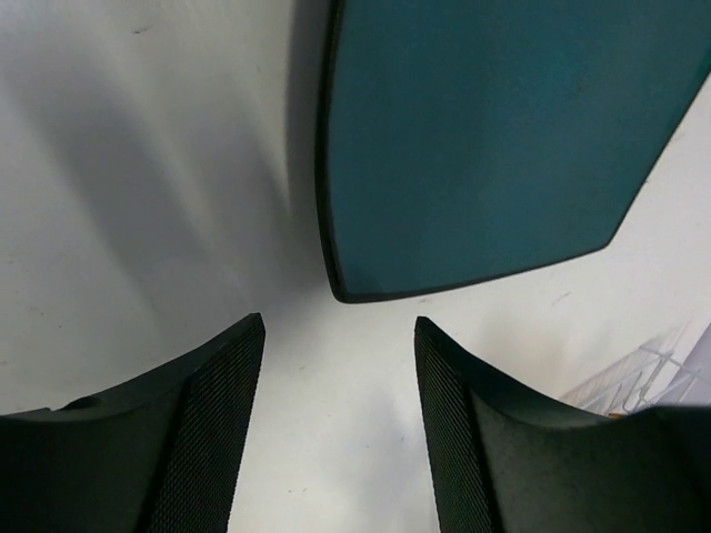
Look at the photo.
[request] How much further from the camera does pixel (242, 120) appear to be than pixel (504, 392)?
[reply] Close to 1.7 in.
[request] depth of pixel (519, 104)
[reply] It's roughly 6.2 in from the lens.
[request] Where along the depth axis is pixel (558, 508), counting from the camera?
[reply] I'd say 2.0 in.
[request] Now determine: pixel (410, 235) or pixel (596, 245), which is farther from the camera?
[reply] My answer is pixel (596, 245).
